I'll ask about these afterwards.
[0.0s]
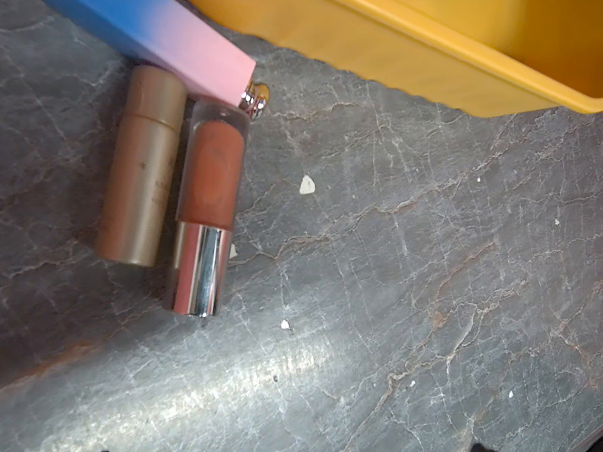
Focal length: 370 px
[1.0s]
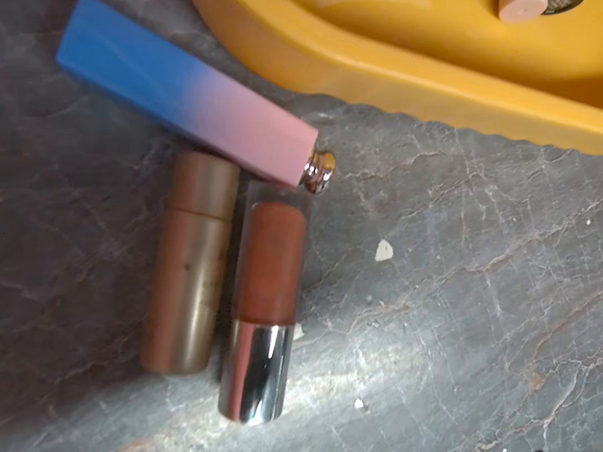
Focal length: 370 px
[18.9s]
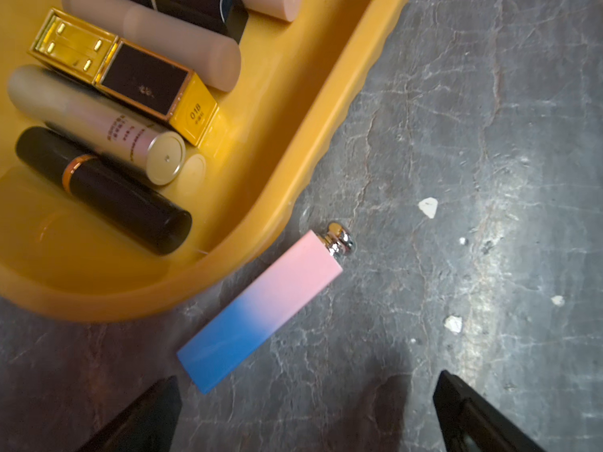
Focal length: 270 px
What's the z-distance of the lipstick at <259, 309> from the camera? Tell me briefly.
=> 10.3 cm.
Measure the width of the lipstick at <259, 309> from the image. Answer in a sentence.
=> That'd be about 1.9 cm.
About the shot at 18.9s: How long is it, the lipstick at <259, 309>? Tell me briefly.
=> Maybe 8.0 cm.
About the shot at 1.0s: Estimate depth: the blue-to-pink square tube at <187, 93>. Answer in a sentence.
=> Its depth is about 10.7 cm.
